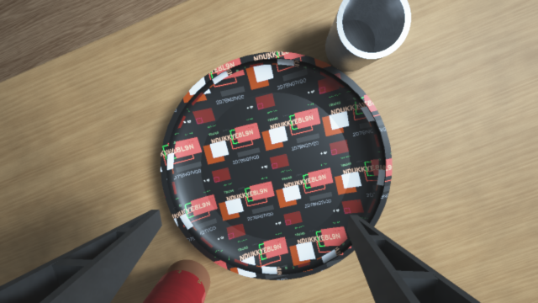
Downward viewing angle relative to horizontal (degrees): 84 degrees
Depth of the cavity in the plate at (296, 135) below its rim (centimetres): 1.5 centimetres
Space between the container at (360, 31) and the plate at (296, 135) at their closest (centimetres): 0.6 centimetres
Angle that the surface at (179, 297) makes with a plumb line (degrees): 0 degrees
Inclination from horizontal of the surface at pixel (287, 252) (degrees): 21 degrees
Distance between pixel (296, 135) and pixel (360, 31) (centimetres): 9.7 centimetres
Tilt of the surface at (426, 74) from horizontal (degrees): 0 degrees
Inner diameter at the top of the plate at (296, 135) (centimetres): 17.8 centimetres
